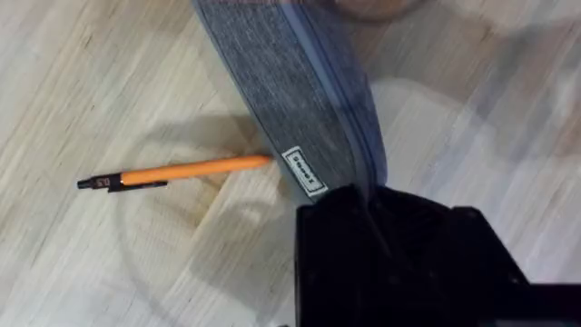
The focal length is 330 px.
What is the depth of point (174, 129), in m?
0.262
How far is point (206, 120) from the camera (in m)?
0.264
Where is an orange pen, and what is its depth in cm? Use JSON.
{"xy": [146, 178], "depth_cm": 25.2}
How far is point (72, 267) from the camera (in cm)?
25.7
